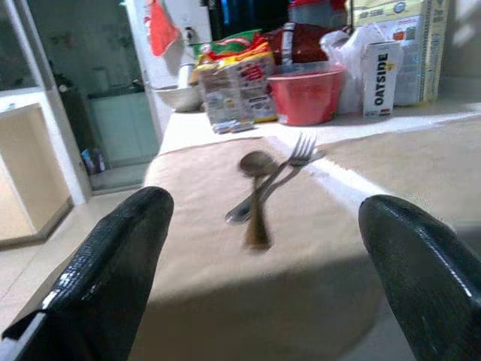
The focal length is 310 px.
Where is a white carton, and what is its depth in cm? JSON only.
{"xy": [379, 63], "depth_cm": 44.8}
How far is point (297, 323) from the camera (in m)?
0.198
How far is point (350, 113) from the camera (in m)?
0.505
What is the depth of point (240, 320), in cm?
18.9
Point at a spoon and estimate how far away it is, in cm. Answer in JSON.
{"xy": [258, 165], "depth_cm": 34.7}
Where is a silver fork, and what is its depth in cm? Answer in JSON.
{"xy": [301, 156], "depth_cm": 35.7}
